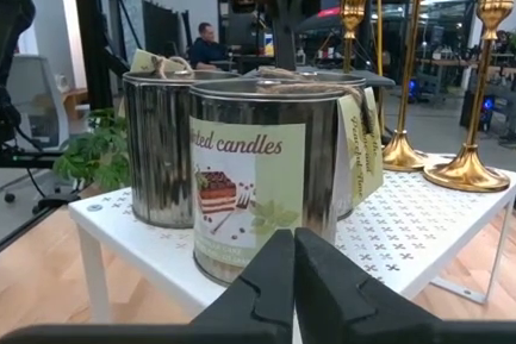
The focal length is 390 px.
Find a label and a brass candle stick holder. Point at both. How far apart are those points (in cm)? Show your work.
Label: pixel (249, 157), depth ≈ 15.6 cm
Brass candle stick holder: pixel (464, 175), depth ≈ 31.6 cm
Offset in the image plane ≈ 17.3 cm
Depth offset = 31.6 - 15.6 = 16.0 cm
Straight-line distance = sqrt(offset in the image plane^2 + depth offset^2) = sqrt(17.3^2 + 16.0^2) = 23.6 cm
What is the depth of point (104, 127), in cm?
66.2
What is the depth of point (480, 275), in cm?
43.6
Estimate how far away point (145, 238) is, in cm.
22.6
